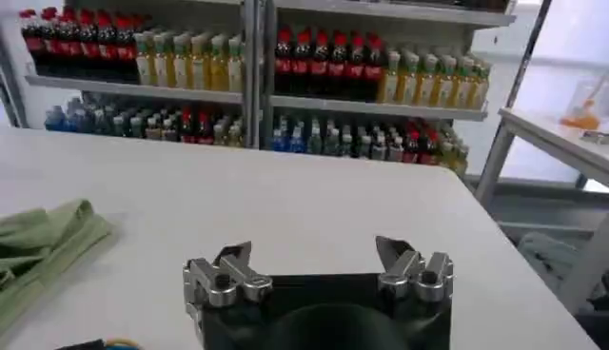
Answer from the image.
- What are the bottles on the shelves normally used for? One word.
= Drinking
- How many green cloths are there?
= Just one
- From the camera, how far is the spot at pixel (x=177, y=128)? In metres, please. Round it.
= 1.4
- Quick one: the spot at pixel (x=464, y=94) nearer the lens than the spot at pixel (x=20, y=295)? Return a boolean.
= False
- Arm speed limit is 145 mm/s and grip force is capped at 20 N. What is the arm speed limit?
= 145 mm/s
- Between the spot at pixel (x=102, y=102) and the spot at pixel (x=118, y=210), which is further from where the shot was taken?
= spot at pixel (x=102, y=102)
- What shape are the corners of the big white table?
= The visible far corner of the table is rounded.
- Let me know the depth of the spot seen at (x=43, y=252). In metres, please. Round it.
= 0.3
